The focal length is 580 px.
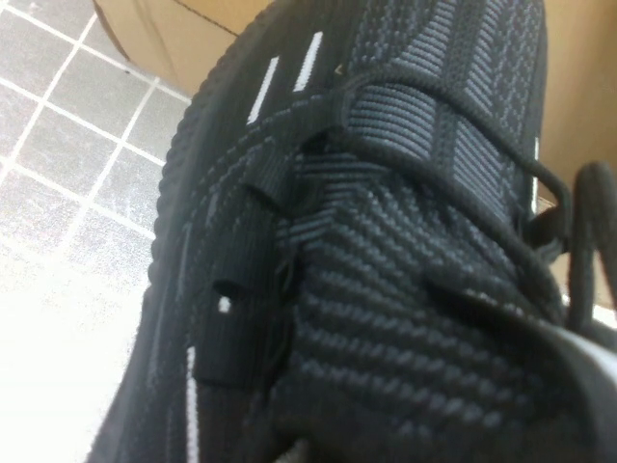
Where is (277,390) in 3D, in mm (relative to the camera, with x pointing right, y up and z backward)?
(-3, -21, -80)

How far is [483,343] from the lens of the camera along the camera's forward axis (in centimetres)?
7.2

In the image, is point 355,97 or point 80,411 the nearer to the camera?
point 355,97

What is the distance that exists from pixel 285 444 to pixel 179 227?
0.202ft

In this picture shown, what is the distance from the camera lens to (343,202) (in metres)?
0.099

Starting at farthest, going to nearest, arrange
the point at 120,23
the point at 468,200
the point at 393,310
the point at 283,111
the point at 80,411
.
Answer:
1. the point at 80,411
2. the point at 120,23
3. the point at 283,111
4. the point at 468,200
5. the point at 393,310

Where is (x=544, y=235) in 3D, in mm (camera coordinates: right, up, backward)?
(47, 1, -113)

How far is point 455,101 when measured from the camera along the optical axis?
12.4 cm

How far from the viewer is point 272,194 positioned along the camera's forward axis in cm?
10.4

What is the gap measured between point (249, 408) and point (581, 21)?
0.360 m

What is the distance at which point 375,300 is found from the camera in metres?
0.081

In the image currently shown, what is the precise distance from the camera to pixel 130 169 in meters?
0.332

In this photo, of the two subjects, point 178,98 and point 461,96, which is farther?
point 178,98

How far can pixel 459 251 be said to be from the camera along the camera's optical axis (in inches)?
3.60

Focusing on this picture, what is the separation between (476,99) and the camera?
0.429 ft

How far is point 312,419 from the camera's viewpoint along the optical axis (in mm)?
74

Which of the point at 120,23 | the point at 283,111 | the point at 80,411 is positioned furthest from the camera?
the point at 80,411

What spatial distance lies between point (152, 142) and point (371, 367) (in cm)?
28.7

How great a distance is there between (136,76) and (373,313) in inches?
11.69

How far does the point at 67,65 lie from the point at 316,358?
0.313 meters

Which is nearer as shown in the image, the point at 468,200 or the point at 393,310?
the point at 393,310

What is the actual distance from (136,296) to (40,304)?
5.1 centimetres

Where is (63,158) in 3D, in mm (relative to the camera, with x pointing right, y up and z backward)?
(-134, 45, -330)
